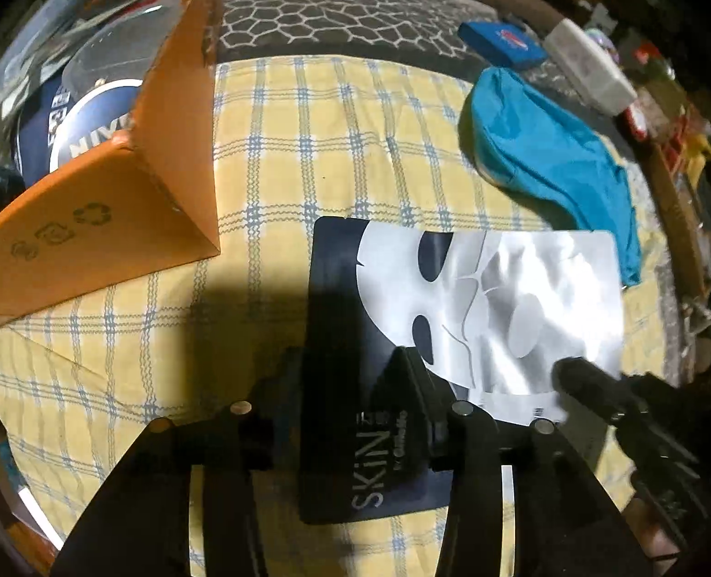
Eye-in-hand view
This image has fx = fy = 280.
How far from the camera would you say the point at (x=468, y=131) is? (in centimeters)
~17.3 cm
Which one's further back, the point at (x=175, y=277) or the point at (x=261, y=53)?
the point at (x=261, y=53)
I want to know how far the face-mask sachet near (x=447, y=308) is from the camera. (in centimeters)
~13.9 cm
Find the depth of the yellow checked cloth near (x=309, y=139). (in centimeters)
~14.5 cm
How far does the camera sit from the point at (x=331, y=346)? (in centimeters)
~12.4 cm
